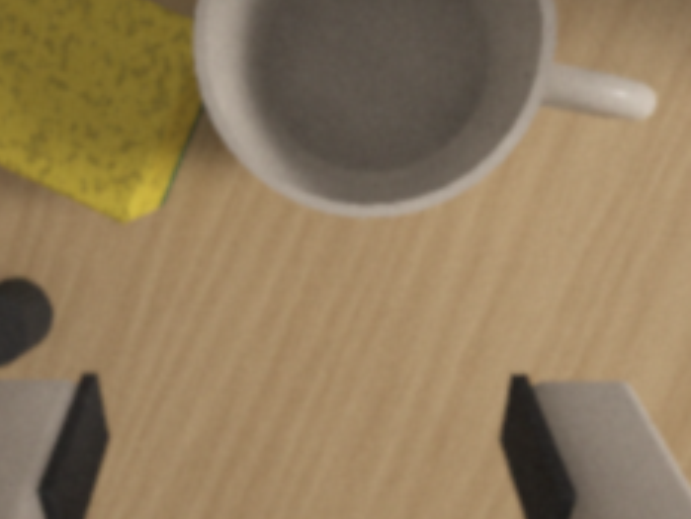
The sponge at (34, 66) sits 21.9 cm from the camera.
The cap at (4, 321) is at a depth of 26.0 cm.
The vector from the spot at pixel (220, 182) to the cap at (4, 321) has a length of 10.1 cm.
